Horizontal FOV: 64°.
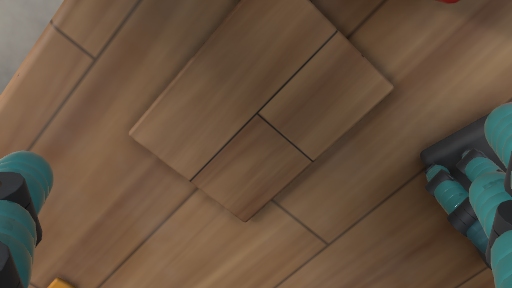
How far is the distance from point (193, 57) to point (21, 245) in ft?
0.679

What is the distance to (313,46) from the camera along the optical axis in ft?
0.903

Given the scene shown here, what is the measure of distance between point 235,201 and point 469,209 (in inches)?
6.63

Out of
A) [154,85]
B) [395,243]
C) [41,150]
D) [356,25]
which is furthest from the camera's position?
[395,243]

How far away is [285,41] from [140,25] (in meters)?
0.100

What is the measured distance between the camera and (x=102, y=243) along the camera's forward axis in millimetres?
361

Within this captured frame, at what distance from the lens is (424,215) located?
0.341 m

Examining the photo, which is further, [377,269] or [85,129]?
[377,269]

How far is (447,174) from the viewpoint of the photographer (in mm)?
270

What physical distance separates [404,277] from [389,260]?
25 millimetres

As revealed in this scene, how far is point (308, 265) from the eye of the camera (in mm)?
366

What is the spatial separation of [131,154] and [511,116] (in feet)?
0.887

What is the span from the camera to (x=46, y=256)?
36.8 cm

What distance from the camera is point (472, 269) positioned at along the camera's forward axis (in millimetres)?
364

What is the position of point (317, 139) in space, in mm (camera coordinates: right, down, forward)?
(46, -3, 305)

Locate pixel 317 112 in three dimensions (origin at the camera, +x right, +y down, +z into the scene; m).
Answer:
(0.044, -0.023, 0.295)

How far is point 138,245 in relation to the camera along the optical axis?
361mm

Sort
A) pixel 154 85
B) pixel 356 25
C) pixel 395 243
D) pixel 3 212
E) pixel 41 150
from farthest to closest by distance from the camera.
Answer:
pixel 395 243
pixel 41 150
pixel 154 85
pixel 356 25
pixel 3 212

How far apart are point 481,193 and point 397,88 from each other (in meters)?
0.184

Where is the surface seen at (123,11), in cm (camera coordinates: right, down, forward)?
(-9.0, -9.0, 27.6)

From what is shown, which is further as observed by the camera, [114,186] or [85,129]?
[114,186]

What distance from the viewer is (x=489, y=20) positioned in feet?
0.897
